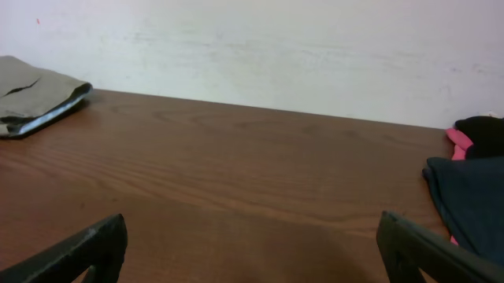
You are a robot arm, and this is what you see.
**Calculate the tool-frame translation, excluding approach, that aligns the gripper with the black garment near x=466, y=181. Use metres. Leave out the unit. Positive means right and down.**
[0.319, 0.139]

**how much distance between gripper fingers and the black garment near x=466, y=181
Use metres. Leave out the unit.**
0.427

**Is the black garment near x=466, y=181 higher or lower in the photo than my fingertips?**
higher

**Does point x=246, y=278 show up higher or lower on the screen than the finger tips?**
lower

